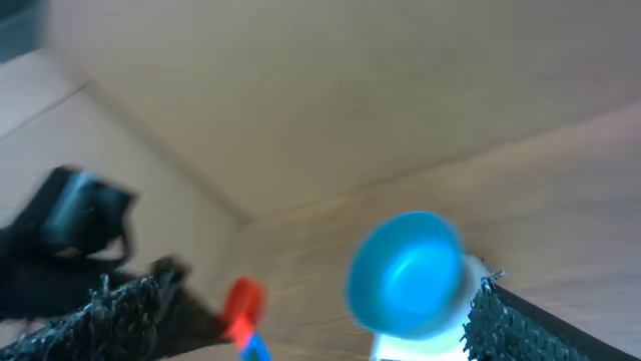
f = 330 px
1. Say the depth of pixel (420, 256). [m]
0.473 m.
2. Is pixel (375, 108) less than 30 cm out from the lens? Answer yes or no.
No.
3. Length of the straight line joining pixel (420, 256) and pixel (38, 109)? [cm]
101.7 cm.
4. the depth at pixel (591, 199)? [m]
0.401 m.
